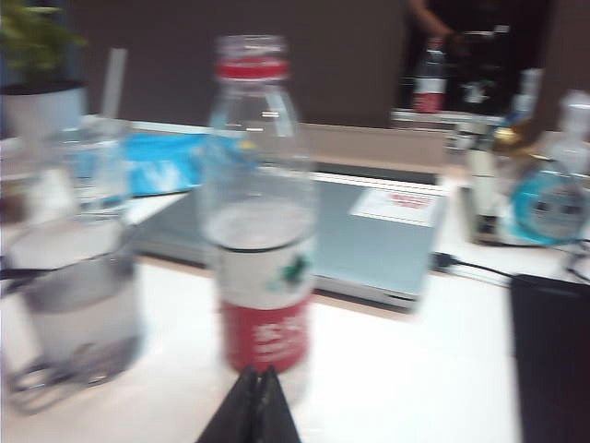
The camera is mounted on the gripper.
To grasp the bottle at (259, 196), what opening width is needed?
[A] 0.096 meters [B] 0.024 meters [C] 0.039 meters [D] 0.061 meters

[D]

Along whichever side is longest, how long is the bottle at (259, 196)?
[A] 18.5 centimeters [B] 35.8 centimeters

[A]

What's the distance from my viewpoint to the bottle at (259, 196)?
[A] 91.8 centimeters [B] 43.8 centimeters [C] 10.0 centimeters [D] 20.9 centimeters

[D]

